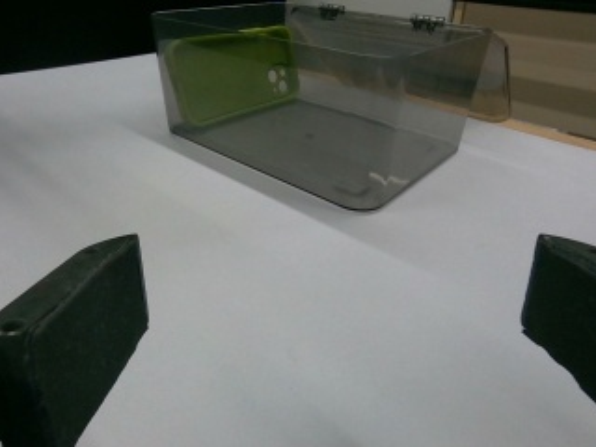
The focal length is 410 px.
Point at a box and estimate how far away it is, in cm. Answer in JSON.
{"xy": [321, 92], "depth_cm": 24.2}
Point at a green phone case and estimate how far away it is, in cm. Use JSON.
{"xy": [233, 75], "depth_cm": 28.2}
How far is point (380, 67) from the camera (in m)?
0.22
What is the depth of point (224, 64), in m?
0.28
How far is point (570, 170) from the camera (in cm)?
33.2
